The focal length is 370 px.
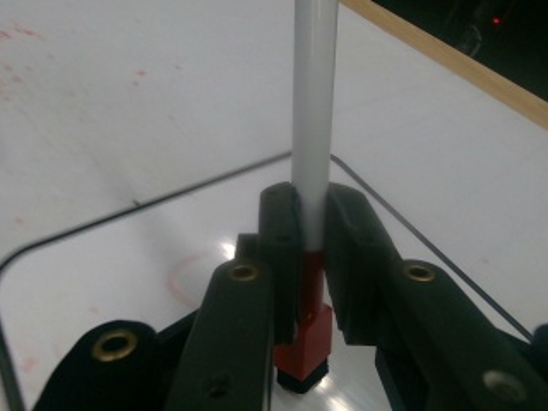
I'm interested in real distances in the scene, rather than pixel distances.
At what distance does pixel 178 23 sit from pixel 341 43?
13.0cm

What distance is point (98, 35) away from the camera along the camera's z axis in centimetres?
25.0

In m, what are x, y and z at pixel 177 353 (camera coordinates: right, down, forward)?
(-0.018, 0.027, 0.068)

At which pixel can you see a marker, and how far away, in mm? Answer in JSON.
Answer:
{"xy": [314, 129], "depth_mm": 92}

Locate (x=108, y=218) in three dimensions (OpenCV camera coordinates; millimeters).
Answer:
(-67, 5, 151)

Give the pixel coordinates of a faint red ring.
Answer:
[190, 278]

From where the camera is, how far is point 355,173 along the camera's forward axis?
0.637 feet

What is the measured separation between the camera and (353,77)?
0.881ft

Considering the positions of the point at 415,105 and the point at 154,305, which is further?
the point at 415,105

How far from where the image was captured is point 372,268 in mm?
76

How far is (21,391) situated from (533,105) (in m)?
0.400

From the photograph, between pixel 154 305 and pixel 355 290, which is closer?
pixel 355 290

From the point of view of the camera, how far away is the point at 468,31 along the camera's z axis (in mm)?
1551

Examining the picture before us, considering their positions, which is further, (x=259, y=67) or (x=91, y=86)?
(x=259, y=67)

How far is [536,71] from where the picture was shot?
145.7 centimetres

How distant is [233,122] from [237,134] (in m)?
0.011

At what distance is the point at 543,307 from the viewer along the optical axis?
0.158 m

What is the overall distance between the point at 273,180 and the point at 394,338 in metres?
0.117

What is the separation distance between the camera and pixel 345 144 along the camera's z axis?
0.213m
